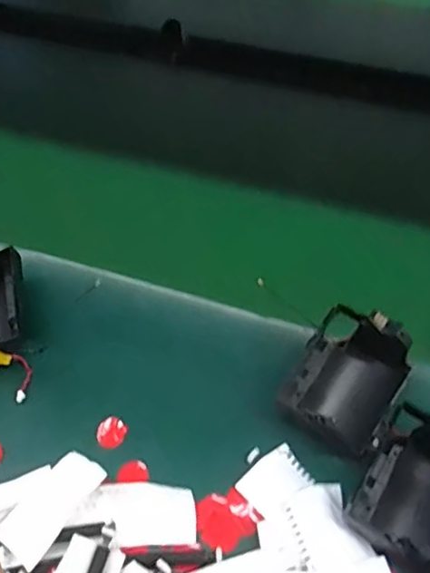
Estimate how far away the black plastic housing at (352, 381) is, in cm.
32.6
